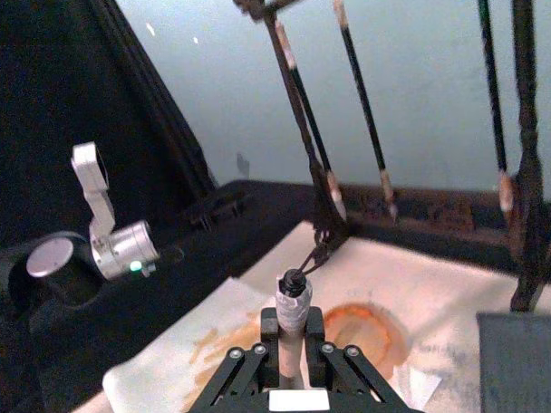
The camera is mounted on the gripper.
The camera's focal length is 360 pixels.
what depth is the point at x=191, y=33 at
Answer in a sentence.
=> It's roughly 31.9 in from the lens.
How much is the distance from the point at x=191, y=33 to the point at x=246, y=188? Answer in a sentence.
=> My estimate is 15.3 in.
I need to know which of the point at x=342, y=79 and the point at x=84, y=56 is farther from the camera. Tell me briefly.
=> The point at x=84, y=56, I'd say.
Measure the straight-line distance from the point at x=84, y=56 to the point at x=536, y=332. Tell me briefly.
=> Around 41.9 in.
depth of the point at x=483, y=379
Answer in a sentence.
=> Its depth is about 9.9 in.
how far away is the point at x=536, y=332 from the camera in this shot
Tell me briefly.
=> Somewhere near 10.4 in.
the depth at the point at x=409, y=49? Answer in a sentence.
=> That's 18.9 in.
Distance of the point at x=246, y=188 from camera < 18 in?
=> No.
